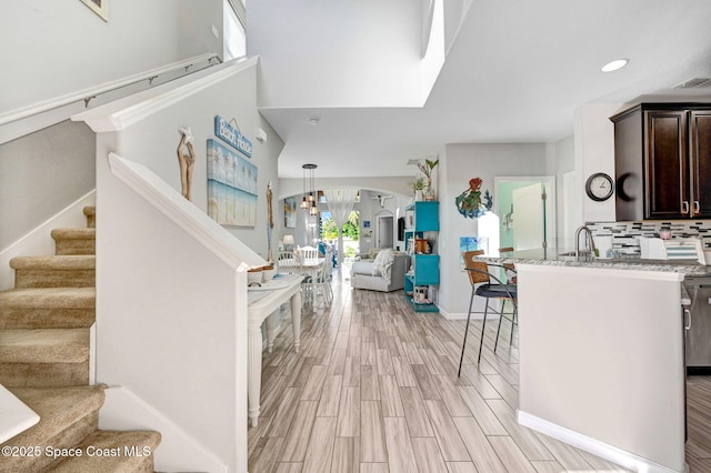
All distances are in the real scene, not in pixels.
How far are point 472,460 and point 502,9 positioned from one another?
2612 mm

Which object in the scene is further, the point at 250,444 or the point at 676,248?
the point at 676,248

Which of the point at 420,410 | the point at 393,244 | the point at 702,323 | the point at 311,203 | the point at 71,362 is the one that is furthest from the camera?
the point at 393,244

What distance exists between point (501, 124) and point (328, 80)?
2.20 metres

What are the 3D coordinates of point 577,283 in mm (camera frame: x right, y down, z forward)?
(1270, 271, 1857)

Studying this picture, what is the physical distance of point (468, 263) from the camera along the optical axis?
3.05 meters

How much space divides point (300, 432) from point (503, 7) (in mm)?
2869

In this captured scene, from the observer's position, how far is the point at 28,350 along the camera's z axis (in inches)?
56.7

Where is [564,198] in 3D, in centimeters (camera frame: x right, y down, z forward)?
(305, -56, 472)

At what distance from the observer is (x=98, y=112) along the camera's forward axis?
4.83 ft

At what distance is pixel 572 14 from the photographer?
79.4 inches

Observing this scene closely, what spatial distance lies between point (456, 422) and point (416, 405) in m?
0.29

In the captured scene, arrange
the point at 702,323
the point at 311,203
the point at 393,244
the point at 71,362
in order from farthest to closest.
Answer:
the point at 393,244, the point at 311,203, the point at 702,323, the point at 71,362

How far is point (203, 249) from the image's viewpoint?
1.42 m

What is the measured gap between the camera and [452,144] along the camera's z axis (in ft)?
16.0

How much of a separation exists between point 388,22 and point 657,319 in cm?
350

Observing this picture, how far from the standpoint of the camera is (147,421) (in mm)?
1440

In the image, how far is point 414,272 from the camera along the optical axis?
5.30 metres

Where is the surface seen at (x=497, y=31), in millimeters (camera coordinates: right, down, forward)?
(958, -1387, 2193)

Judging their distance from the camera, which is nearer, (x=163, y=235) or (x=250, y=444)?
(x=163, y=235)

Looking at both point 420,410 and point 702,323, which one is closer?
point 420,410

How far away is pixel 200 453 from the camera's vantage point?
1.44m

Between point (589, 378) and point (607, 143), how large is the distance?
109 inches
